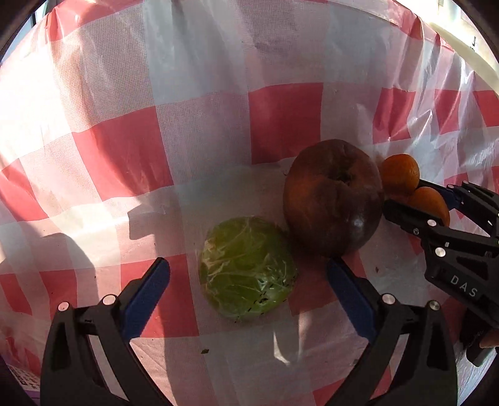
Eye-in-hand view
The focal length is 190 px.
How much jaw opening does the green wrapped cabbage require, in millimeters? No need to be exact. -> 51 mm
I want to know how far the dark brown-red round fruit is from the camera. Give it in millimeters. No need to be exact. -> 80 mm
